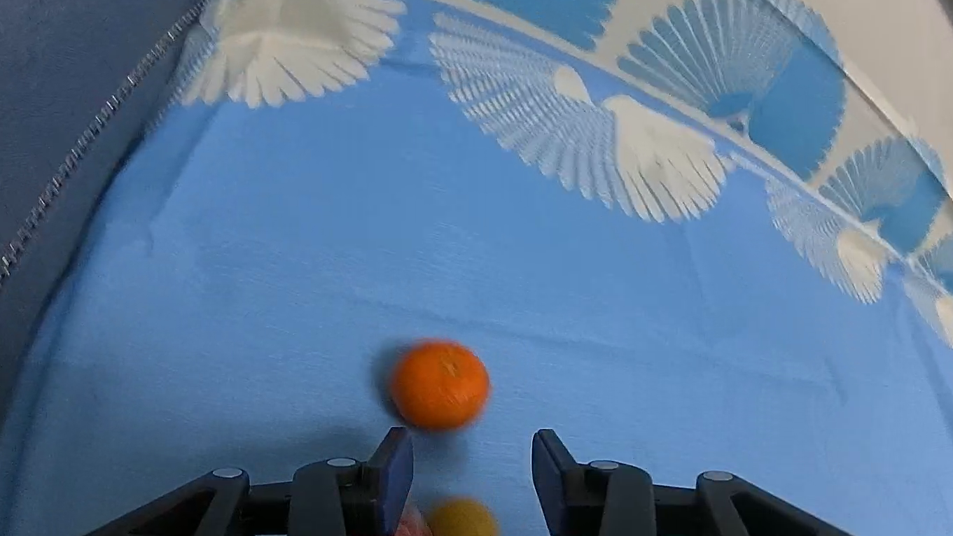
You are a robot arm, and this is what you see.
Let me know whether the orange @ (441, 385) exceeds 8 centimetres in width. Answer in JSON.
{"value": false}
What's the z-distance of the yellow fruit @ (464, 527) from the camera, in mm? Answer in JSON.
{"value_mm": 168}
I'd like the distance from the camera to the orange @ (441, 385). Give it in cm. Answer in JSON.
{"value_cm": 18.9}
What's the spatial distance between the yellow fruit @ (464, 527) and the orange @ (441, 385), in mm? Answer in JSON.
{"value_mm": 52}
